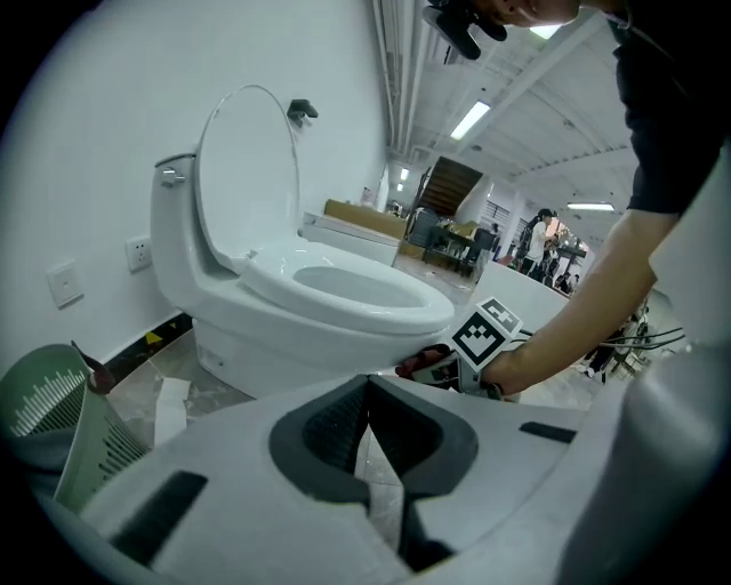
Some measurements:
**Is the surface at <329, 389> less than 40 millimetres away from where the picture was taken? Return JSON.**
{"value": false}

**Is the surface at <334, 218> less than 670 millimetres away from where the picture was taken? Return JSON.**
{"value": false}

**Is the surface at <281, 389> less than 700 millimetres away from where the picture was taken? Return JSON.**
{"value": true}

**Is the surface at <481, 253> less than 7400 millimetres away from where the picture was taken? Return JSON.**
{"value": true}

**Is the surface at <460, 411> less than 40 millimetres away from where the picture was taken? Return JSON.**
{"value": false}

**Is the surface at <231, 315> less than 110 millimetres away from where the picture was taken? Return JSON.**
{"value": false}

